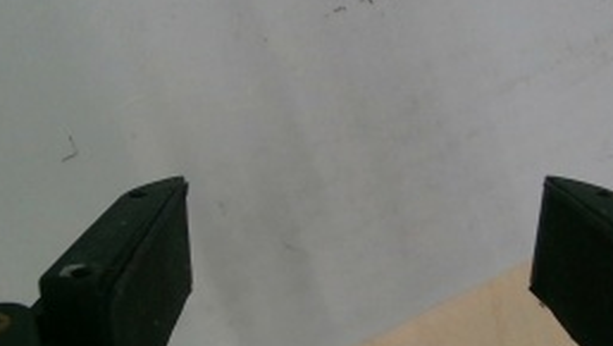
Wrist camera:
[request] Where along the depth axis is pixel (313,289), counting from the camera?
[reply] Approx. 7.3 inches
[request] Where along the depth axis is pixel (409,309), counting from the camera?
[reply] Approx. 7.5 inches
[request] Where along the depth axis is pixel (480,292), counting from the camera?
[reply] Approx. 8.3 inches
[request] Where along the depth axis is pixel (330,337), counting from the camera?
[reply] Approx. 7.3 inches
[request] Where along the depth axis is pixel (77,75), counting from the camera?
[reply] Approx. 6.8 inches
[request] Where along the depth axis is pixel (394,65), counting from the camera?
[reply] Approx. 7.5 inches
